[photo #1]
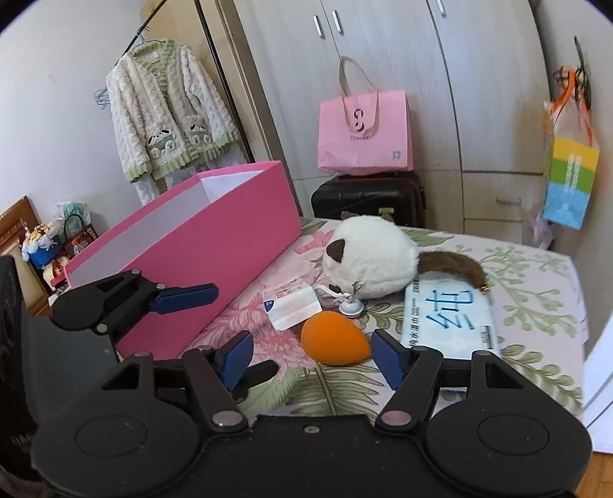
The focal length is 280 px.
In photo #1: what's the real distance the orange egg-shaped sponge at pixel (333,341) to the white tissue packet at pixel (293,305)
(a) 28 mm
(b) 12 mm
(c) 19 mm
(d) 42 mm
d
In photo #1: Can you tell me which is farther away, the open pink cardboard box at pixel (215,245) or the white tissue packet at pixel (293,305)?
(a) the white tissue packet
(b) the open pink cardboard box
b
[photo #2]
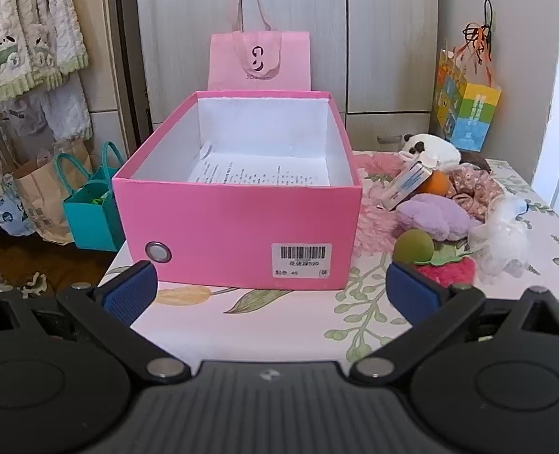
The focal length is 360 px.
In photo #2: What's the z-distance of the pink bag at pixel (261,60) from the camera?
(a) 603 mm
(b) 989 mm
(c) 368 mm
b
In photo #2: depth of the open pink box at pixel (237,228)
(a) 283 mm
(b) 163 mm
a
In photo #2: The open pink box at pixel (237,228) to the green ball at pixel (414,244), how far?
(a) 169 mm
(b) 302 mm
a
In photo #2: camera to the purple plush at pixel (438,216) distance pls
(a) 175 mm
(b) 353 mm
b
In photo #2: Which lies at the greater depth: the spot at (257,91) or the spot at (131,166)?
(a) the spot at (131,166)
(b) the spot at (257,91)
b
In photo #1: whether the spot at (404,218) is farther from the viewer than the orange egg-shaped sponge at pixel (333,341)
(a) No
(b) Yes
b
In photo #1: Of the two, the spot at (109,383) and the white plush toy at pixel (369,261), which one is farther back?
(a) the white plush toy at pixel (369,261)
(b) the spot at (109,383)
a
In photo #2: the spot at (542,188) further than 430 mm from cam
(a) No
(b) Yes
b
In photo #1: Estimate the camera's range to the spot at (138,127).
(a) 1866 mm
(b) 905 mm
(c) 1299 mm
b
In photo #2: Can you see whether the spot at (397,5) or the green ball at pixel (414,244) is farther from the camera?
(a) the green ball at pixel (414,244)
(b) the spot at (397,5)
b
